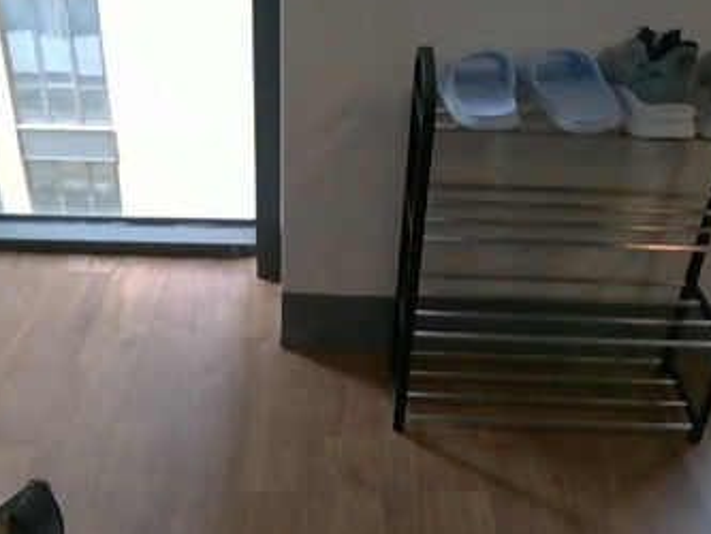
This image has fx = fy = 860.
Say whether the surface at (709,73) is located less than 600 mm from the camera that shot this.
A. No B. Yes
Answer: A.
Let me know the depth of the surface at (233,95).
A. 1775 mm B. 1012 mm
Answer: A.
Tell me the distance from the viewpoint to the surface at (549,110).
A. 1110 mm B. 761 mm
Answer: A.
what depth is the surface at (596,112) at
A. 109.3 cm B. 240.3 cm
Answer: A.
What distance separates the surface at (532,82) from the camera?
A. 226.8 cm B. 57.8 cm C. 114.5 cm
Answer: C.
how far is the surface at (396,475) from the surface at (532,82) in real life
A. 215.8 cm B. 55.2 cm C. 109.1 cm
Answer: B.
